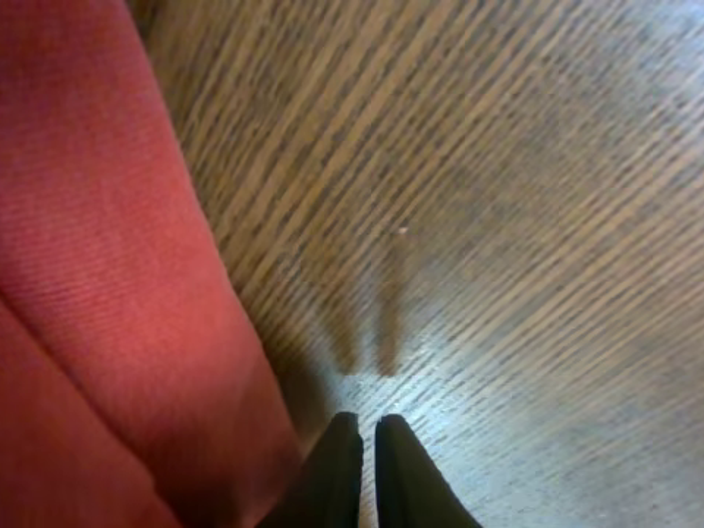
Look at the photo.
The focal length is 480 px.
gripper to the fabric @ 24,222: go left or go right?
Left, as far as I can tell.

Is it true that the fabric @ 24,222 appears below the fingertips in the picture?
No.

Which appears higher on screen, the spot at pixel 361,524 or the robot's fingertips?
In the image, the robot's fingertips appear higher than the spot at pixel 361,524.

